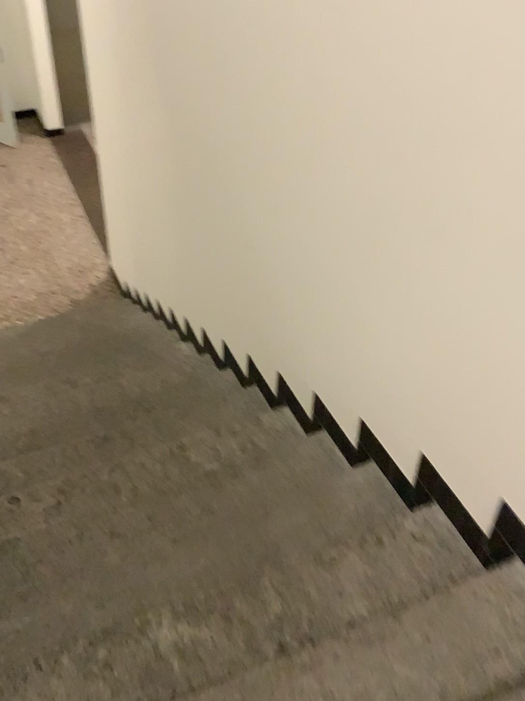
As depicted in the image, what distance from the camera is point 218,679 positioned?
1731 millimetres

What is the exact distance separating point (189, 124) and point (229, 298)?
774mm

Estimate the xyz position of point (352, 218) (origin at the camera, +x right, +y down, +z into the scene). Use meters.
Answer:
(0.26, -0.38, 2.21)

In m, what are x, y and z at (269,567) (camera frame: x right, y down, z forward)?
(0.02, 0.57, 2.10)

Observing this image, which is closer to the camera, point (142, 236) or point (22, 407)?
point (22, 407)

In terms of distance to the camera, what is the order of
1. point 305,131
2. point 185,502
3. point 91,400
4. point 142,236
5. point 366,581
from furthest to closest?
point 142,236 > point 91,400 > point 185,502 > point 305,131 > point 366,581

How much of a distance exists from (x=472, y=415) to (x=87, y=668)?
3.57 ft

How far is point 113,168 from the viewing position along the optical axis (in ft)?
16.0

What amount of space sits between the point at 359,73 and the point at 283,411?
57.5 inches

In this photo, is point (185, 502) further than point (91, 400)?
No

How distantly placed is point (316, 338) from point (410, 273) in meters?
0.70

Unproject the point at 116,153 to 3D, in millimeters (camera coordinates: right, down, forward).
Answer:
(-902, -1217, 4693)

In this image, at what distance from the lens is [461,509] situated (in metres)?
2.07

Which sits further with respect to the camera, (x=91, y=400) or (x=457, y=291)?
(x=91, y=400)

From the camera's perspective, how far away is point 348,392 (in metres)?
2.53

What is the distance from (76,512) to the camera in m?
2.58

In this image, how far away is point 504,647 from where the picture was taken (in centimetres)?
172

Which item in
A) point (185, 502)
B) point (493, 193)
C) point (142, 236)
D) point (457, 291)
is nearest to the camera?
point (493, 193)

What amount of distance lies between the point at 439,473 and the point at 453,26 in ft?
3.79

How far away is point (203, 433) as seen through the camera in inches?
121

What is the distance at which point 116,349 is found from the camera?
14.4 feet

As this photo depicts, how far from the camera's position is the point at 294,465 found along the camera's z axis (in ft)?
8.78

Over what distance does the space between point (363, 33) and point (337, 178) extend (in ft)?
1.45
